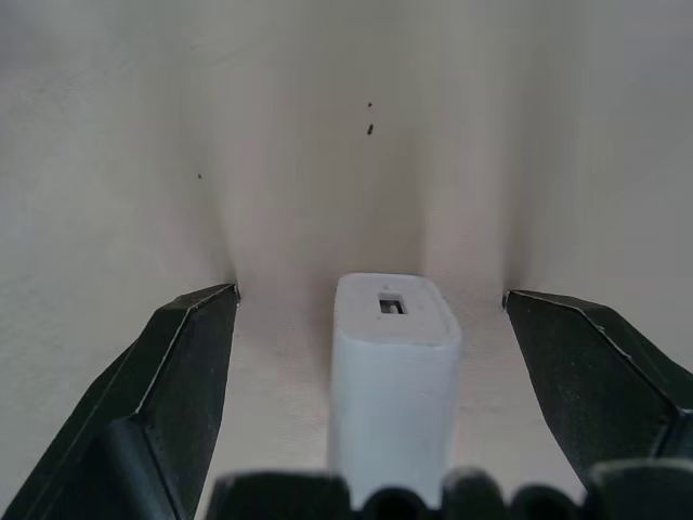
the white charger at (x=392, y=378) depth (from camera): 7.6 centimeters
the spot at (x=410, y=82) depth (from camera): 9.5 centimeters
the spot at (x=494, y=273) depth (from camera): 10.7 centimeters
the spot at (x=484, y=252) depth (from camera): 10.6 centimeters
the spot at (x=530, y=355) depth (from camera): 9.3 centimeters
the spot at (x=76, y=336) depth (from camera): 11.2 centimeters
